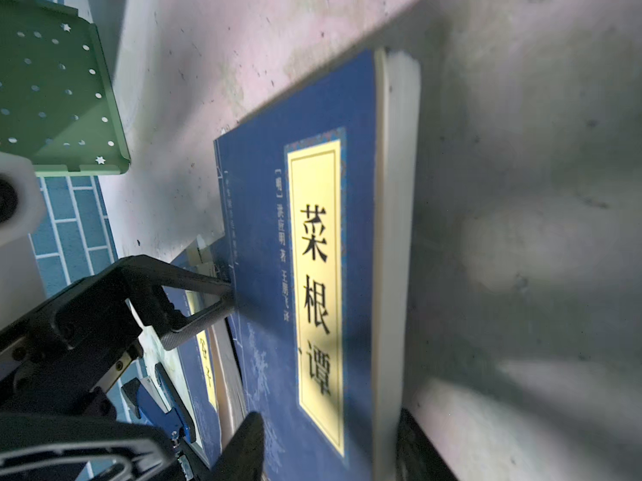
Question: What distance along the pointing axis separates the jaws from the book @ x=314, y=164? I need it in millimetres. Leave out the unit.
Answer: 28

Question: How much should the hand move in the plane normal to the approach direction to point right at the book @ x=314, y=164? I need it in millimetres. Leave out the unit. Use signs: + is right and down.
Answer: (-1, -72)

